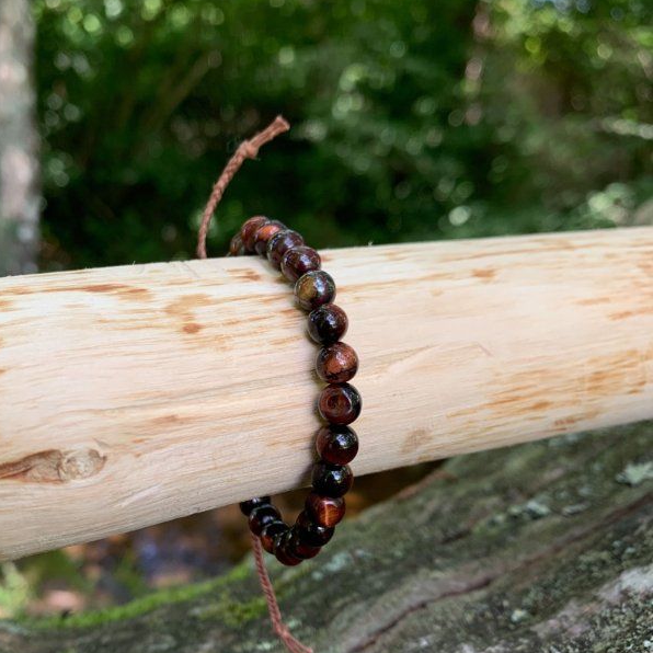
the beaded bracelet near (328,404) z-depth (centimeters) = 20.6
